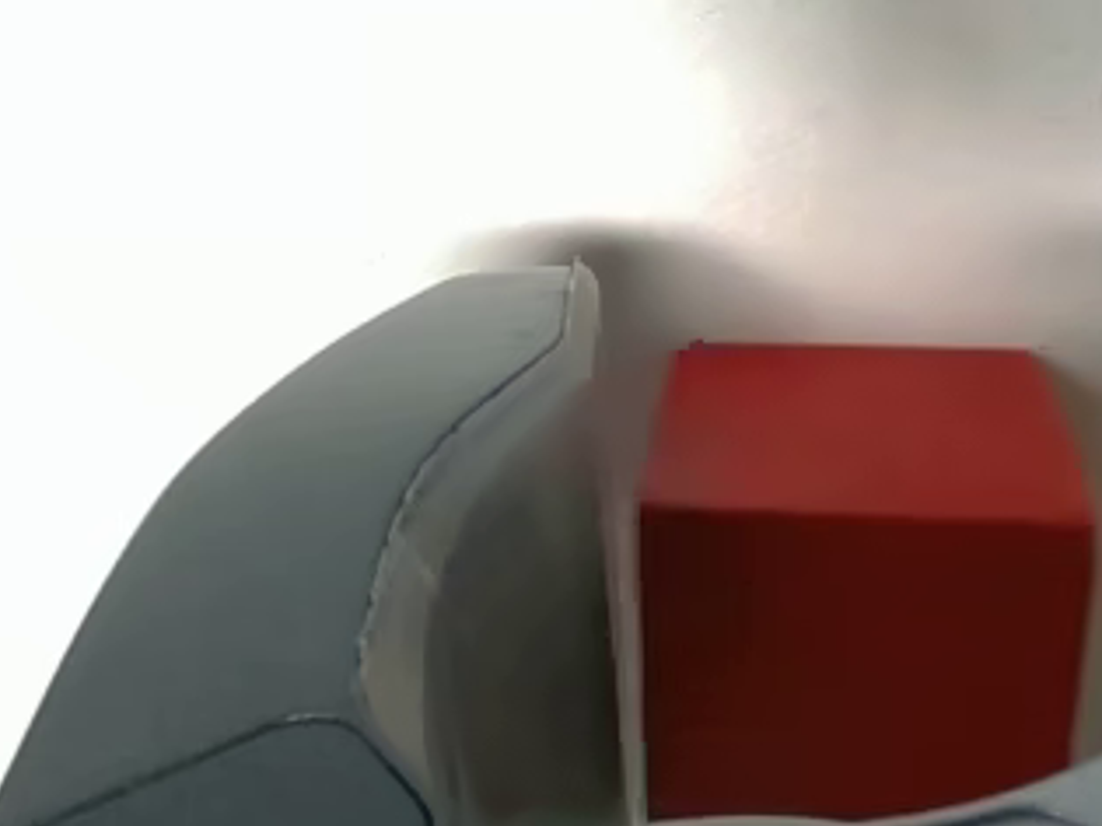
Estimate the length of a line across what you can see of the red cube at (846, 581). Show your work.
True span: about 4.0 cm
Opposite edges: (641, 581), (1093, 581)
Span in pixels = 1093 - 641 = 452 px
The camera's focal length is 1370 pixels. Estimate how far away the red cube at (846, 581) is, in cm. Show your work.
Depth = focal length * true span / span in pixels = 1370 * 4.0 / 452 = 12.1 cm
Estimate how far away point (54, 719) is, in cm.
7.8
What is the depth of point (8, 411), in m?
0.175
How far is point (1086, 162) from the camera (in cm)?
14.3
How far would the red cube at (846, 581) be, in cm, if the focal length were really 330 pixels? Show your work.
Depth = focal length * true span / span in pixels = 330 * 4.0 / 452 = 2.9 cm
